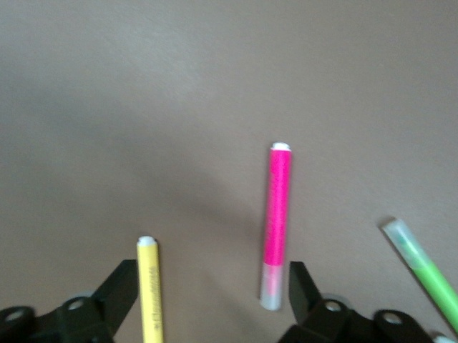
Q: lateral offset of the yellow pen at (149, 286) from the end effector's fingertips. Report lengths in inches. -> Left: 2 inches.
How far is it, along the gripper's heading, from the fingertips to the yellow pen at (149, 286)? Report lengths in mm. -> Approx. 65 millimeters.
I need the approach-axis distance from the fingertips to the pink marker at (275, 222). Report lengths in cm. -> Approx. 6 centimeters.
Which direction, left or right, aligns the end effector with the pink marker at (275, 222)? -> Right.
